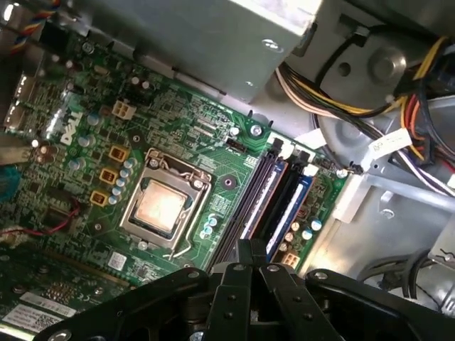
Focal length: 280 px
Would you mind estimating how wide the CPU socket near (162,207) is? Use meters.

0.051 meters

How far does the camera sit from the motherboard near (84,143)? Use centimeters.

19.7 centimeters

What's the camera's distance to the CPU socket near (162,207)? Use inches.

8.2 inches

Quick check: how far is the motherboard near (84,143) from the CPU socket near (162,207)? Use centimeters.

7.1 centimeters

